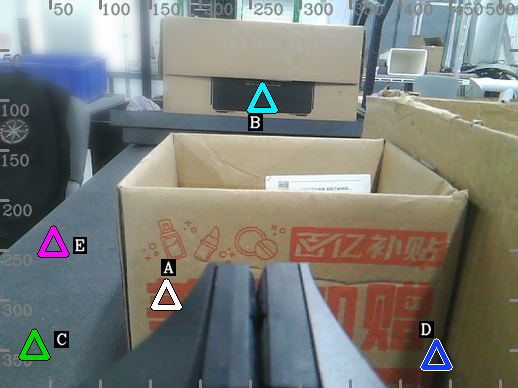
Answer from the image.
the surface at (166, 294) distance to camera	10 inches
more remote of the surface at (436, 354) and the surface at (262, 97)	the surface at (262, 97)
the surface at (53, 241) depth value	20 inches
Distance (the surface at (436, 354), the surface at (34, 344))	12 inches
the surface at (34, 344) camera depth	13 inches
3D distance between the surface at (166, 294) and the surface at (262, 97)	33 inches
